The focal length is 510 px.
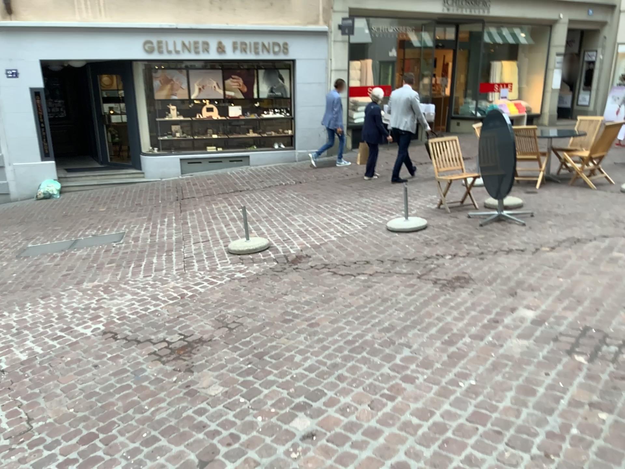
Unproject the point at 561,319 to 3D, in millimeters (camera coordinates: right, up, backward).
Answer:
(1587, -532, -3205)

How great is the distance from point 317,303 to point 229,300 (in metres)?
0.76

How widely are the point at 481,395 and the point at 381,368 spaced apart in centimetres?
55

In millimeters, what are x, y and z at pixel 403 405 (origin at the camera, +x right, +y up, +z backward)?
(461, -824, -2479)

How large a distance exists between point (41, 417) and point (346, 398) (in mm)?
1624

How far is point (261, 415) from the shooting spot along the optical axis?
2.52 meters

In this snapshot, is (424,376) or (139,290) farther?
(139,290)

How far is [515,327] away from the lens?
3.16m

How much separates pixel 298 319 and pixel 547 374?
5.36 feet

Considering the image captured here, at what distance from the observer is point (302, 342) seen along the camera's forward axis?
3264mm

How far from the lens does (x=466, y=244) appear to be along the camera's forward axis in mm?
4938

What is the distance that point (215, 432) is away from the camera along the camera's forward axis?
242 cm

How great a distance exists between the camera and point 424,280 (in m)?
4.11

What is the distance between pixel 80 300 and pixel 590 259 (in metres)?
4.39

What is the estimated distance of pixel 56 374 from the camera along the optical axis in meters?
3.23

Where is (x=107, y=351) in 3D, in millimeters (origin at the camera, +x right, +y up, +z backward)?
(-1342, -785, -3449)

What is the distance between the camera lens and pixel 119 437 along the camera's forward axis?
8.09ft

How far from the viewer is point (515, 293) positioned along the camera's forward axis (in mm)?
3684

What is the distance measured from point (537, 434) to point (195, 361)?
1.94m
